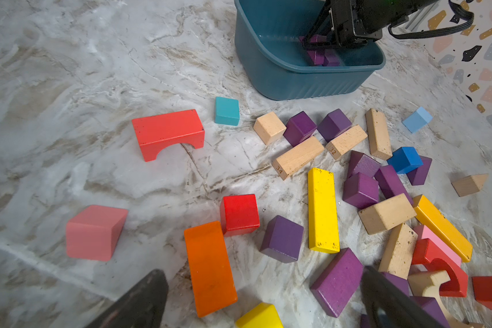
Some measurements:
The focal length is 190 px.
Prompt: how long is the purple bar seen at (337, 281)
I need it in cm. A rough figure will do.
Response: 6

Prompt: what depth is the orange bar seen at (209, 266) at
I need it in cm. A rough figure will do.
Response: 15

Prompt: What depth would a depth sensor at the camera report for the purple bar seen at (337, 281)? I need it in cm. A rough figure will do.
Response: 19

